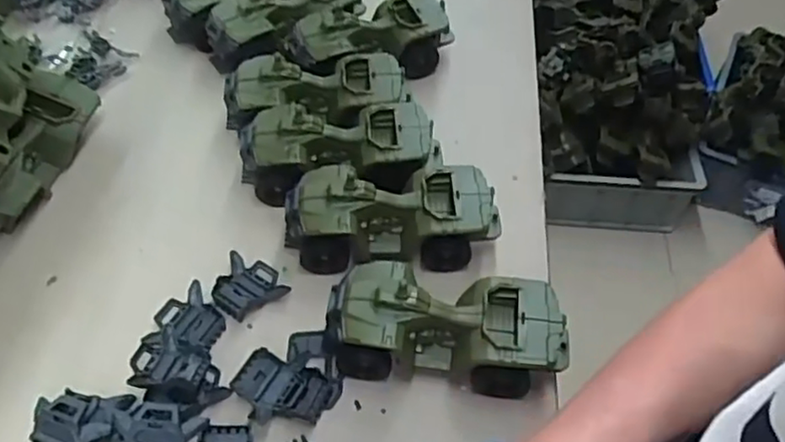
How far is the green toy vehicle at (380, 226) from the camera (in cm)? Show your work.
Endpoints: (286, 220), (499, 215)
Physical size ≈ 19.9 cm
Size in the image = √((499 − 286)² + (220 − 215)²) = 213 px
Focal length ≈ 660 px
Depth = focal length × physical size ÷ size in the image = 660 × 19.9 ÷ 213 = 61.7 cm
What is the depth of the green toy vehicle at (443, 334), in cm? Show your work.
Endpoints: (326, 312), (569, 345)
Physical size ≈ 20.2 cm
Size in the image = √((569 − 326)² + (345 − 312)²) = 245 px
Depth = focal length × physical size ÷ size in the image = 660 × 20.2 ÷ 245 = 54.4 cm
